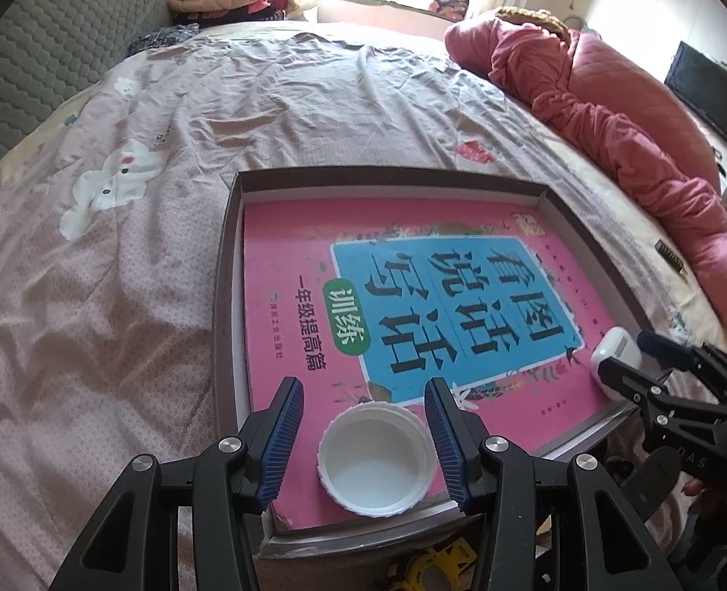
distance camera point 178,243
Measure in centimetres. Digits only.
18.1
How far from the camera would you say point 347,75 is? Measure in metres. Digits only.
0.441
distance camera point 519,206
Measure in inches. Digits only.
11.2
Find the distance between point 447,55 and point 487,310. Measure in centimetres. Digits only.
110.0
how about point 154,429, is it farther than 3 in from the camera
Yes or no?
Yes.
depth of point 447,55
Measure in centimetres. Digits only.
83.4
